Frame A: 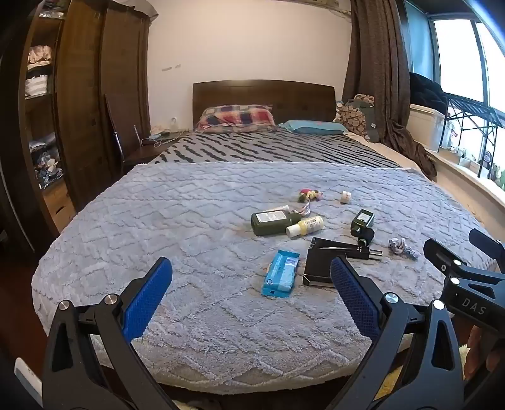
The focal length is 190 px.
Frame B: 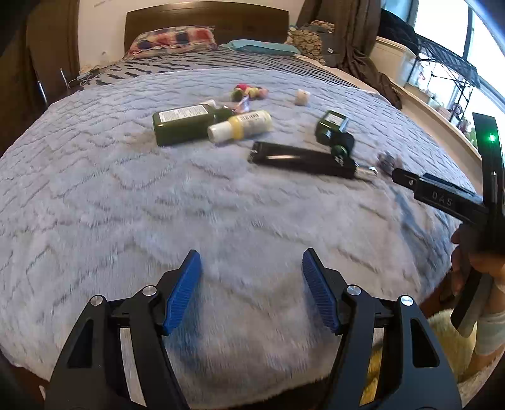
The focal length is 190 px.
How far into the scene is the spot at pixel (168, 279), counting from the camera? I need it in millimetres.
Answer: 83 mm
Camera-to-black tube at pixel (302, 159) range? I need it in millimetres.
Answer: 194 mm
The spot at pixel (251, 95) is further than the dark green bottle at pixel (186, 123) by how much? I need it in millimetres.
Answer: 116 mm
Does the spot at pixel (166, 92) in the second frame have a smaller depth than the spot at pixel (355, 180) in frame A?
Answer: yep
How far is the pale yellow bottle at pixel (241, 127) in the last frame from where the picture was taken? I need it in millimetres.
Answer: 218 mm
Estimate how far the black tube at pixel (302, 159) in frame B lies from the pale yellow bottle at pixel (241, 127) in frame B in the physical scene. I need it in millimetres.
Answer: 83 mm
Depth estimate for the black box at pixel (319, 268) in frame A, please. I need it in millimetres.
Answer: 281 mm
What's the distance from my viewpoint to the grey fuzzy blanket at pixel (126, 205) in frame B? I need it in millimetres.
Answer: 143 mm
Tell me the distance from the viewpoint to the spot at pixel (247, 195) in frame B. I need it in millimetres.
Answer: 168 mm
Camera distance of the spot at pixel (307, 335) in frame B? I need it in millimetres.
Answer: 100 mm
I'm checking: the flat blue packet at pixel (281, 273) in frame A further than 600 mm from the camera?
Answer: nope
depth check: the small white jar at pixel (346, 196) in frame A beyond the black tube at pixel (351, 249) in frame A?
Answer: yep
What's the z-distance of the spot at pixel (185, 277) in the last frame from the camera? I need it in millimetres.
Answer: 88 mm
